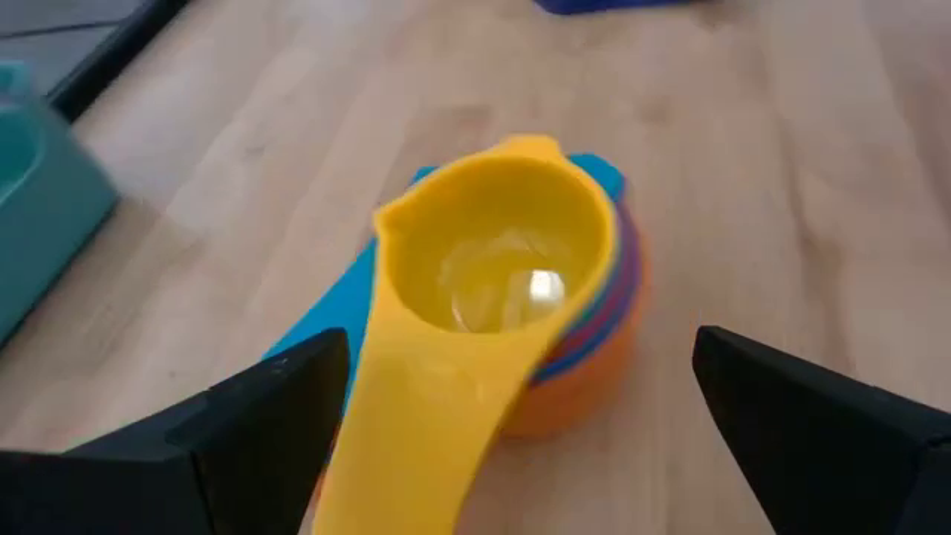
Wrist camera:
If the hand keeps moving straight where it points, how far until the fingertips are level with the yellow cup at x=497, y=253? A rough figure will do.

2 in

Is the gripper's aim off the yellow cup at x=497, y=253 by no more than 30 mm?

yes

